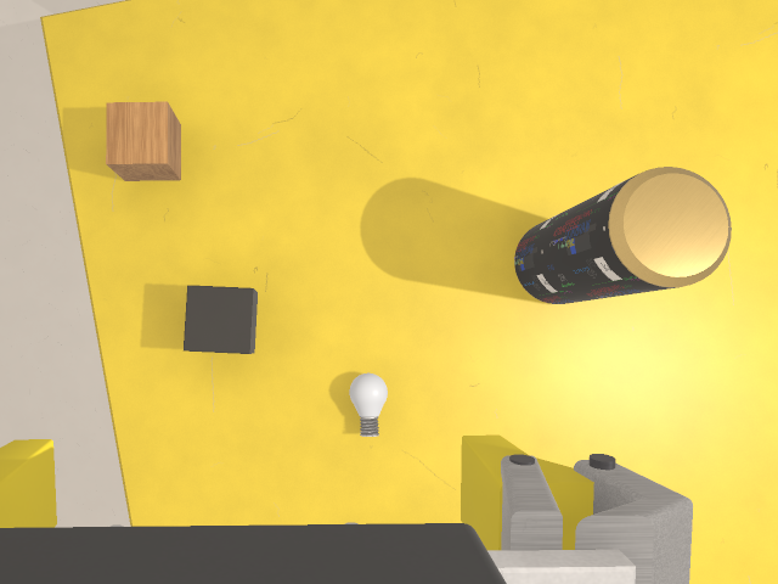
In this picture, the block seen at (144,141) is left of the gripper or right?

left

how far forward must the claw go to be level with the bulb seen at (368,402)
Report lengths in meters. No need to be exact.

About 0.23 m along the axis.

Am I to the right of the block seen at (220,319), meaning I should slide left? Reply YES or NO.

YES.

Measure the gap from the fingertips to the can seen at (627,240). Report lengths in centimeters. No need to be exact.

21 cm from the fingertips.

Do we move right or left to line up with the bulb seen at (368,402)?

Hmm, right.

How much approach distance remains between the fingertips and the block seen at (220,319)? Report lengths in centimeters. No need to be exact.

About 22 cm, forward only.

